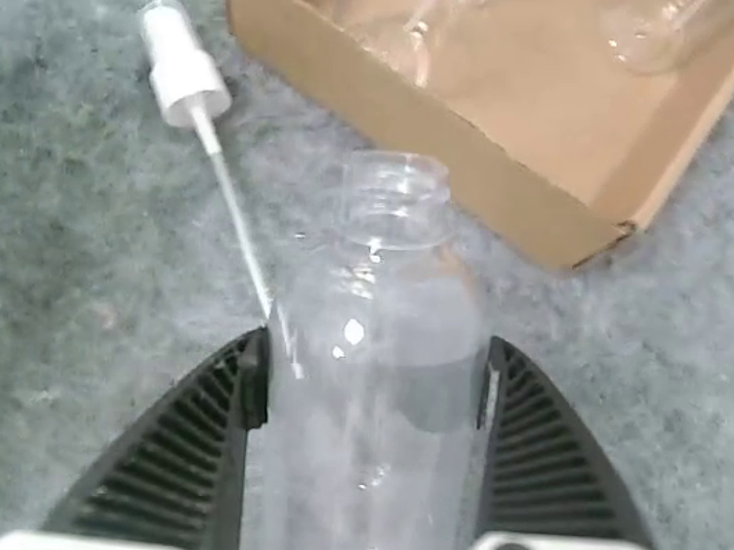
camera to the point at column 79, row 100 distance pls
22.5 cm
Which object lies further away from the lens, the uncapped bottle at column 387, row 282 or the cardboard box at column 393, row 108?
the cardboard box
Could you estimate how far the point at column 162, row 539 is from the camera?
8.2 cm
